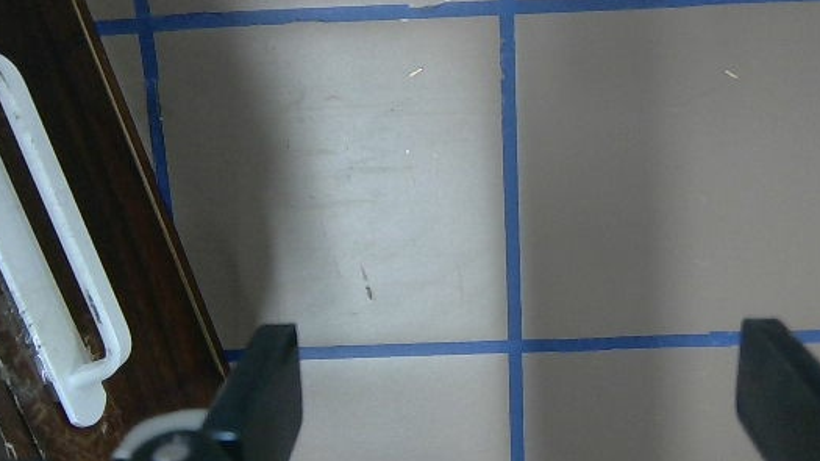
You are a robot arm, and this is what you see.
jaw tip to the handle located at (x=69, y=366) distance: 27.5 cm
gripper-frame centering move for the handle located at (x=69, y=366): 20.1 cm left, 9.5 cm down
